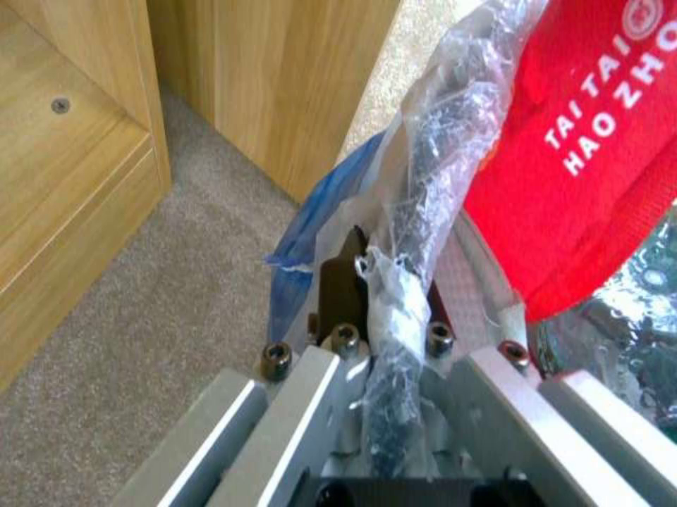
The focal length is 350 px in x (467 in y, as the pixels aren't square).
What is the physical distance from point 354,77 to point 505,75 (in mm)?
180

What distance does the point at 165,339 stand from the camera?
33.4cm

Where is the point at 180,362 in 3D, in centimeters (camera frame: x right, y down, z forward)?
(-15.3, 7.8, 33.4)

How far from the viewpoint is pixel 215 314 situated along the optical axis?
361 millimetres

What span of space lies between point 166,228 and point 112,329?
0.093 meters

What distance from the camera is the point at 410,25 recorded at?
2.167ft

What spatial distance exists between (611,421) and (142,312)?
360 mm

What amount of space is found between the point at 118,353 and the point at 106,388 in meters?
0.024

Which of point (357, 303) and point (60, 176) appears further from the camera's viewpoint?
point (60, 176)

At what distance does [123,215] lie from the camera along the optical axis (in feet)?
1.087

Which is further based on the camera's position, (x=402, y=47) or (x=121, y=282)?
(x=402, y=47)

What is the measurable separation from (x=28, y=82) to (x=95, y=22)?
100 mm

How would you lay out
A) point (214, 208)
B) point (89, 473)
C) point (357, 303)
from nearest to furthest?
point (357, 303)
point (89, 473)
point (214, 208)

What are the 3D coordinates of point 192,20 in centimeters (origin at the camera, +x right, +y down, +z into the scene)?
(-14.2, -17.4, 33.3)

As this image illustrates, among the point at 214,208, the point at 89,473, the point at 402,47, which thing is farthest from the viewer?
the point at 402,47

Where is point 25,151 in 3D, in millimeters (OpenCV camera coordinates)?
(-262, -67, 284)

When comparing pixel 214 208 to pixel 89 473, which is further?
pixel 214 208

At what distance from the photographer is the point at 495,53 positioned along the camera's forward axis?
12.4cm

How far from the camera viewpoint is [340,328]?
0.104 metres

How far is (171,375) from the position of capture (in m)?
0.327

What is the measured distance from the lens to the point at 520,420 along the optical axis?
70mm

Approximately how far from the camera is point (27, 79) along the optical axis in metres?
0.303
